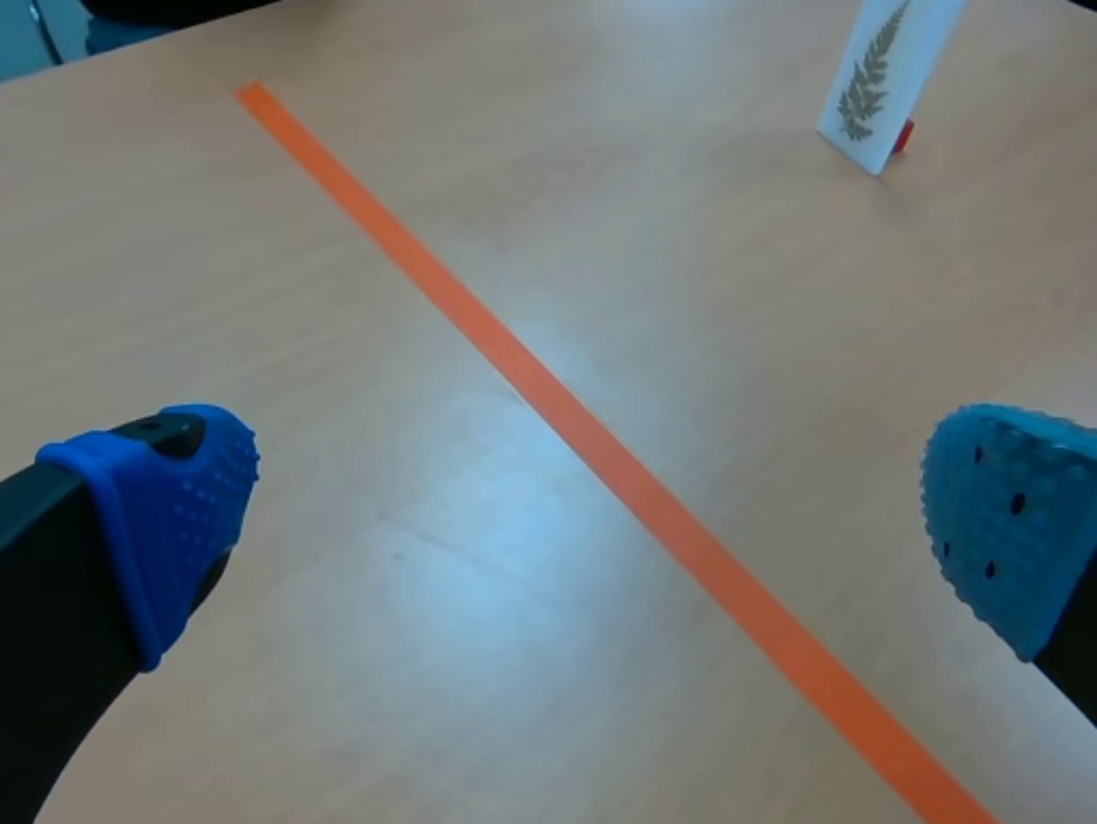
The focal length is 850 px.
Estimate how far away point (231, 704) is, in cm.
30.6
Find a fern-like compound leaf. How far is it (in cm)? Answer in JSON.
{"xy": [876, 65], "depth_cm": 49.3}
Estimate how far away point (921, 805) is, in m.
0.29
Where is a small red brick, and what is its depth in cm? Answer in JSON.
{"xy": [902, 138], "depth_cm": 53.3}
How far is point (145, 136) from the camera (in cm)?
52.0
